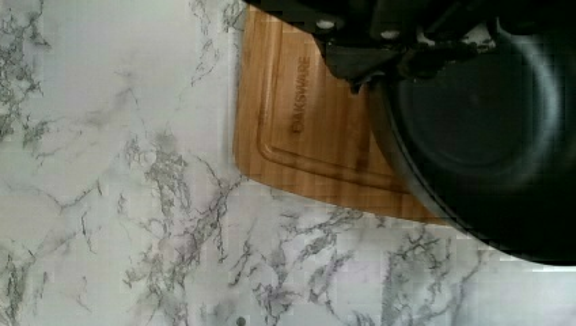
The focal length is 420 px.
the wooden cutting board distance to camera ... 26.1 cm
